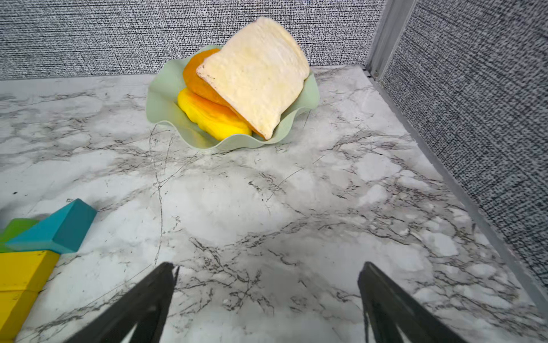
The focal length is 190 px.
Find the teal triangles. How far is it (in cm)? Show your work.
Location: (59, 229)
Opposite edges: (44, 219), (65, 253)
Size in pixels = √((65 − 44)² + (253 − 219)²) = 40 px
True size ≈ 3.5 cm
Depth = focal length × true size / size in pixels = 190 × 3.5 / 40 = 16.6 cm
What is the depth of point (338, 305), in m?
0.16
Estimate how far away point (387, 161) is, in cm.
24.9
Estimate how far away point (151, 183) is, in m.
0.24
